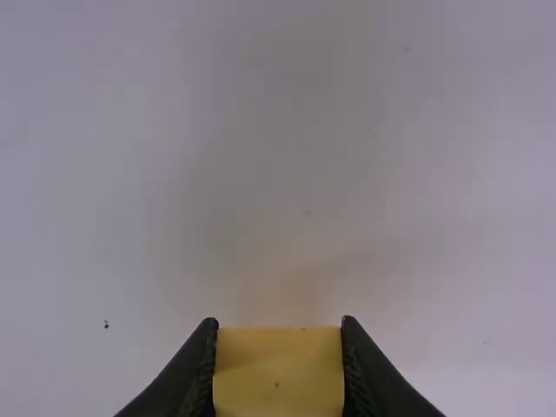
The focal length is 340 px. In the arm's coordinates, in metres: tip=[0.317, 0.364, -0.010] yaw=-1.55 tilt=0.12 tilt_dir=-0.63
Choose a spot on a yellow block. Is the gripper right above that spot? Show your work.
Yellow block: at (278, 373)
Going straight down, the gripper lands at: (281, 337)
Error right in the picture ~ -0.002 m
Error up in the picture ~ 0.002 m
Picture right, in the arm's axes = (cos(yaw), sin(yaw)) = (cos(-1.55), sin(-1.55)) = (0.021, -1.000)
Picture up, in the arm's axes = (-sin(yaw), cos(yaw)) = (1.000, 0.021)
Move = error right * picture right + error up * picture up = -0.002 * (0.021, -1.000) + 0.002 * (1.000, 0.021) = (0.002, 0.002) m
Goal = tip + move = (0.317, 0.364) + (0.002, 0.002) = (0.319, 0.366) m
Length of the move = sqrt(0.002**2 + 0.002**2) = 0.003 m
Lined up (within 0.02 m)? 0.003 < 0.02, so yes
